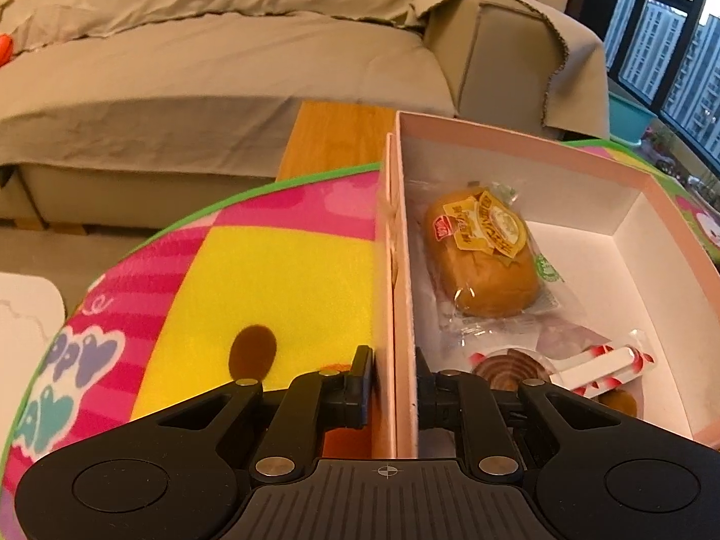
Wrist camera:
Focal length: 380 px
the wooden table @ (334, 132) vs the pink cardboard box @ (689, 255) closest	The pink cardboard box.
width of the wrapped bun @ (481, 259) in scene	5.3 cm.
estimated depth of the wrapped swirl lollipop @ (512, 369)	16.0 cm.
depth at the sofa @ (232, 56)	61.7 cm.
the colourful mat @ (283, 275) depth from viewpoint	19.6 cm.
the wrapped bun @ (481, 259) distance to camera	18.1 cm.
